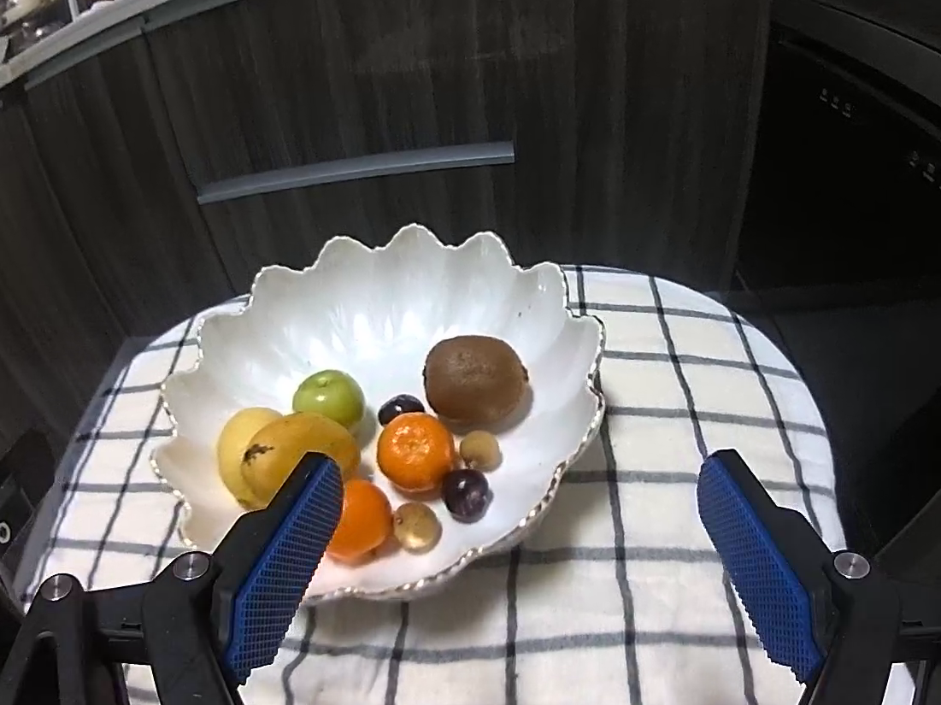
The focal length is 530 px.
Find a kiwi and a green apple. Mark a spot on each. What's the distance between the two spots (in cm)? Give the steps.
Kiwi: at (475, 378), depth ≈ 31.0 cm
Green apple: at (328, 393), depth ≈ 30.9 cm
Offset in the image plane ≈ 9.3 cm
Depth offset = 31.0 - 30.9 = 0.1 cm
Distance = sqrt(offset in the image plane^2 + depth offset^2) = sqrt(9.3^2 + 0.1^2) = 9.3 cm
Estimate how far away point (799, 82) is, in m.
0.603
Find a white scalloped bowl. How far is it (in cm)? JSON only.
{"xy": [375, 306], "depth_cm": 40.6}
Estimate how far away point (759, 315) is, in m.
0.861
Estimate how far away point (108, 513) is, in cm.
28.4
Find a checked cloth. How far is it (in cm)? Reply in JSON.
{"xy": [597, 665], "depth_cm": 22.2}
